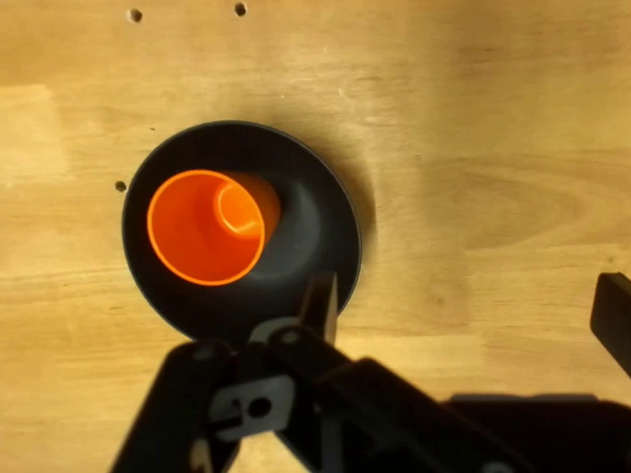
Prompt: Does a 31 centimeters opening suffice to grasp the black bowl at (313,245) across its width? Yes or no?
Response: Yes

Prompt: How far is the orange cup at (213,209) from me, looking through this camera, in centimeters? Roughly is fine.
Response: That's 40 centimeters.

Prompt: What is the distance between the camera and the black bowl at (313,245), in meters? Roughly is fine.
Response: I'd say 0.41 meters.

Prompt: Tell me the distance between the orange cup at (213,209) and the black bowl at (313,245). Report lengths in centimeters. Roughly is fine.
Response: I'd say 9 centimeters.

